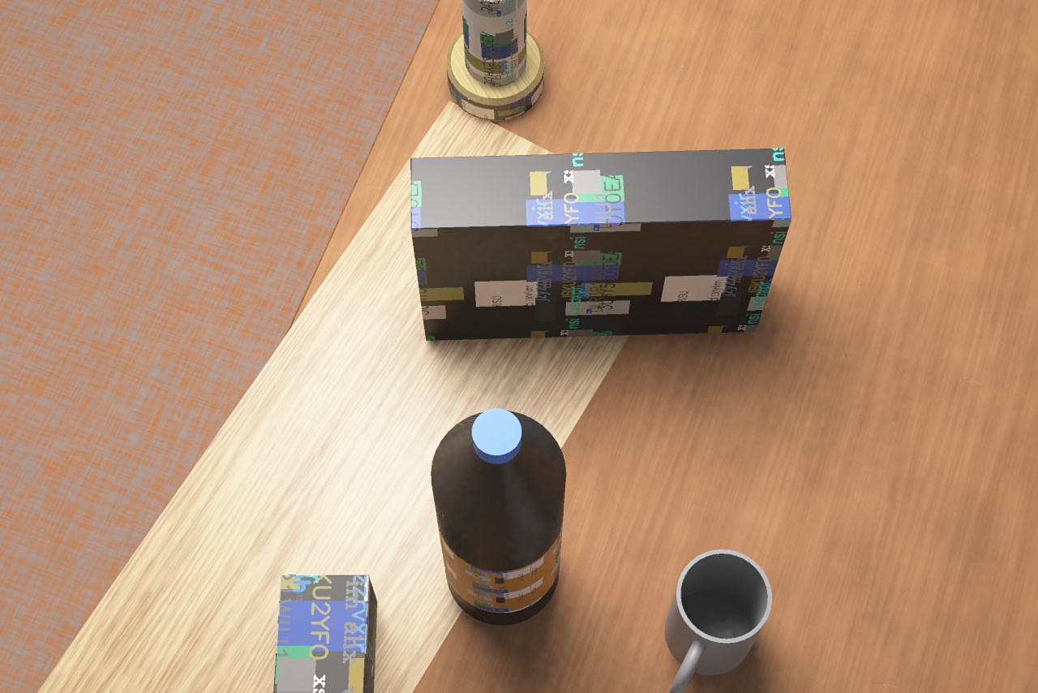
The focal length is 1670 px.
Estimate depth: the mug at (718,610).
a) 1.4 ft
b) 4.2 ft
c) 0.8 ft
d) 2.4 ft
b
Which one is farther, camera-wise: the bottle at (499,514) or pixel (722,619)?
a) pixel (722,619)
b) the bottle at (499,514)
a
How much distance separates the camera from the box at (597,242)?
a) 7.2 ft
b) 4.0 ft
b
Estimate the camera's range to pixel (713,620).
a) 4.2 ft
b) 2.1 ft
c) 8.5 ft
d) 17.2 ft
a
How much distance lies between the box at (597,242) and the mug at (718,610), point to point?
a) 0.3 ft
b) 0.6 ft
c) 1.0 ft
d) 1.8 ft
c
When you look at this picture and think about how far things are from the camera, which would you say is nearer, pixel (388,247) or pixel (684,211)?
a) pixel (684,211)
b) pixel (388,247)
a
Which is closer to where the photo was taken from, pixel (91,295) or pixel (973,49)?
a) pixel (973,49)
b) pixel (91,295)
a
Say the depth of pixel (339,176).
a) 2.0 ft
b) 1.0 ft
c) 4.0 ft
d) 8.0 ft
d
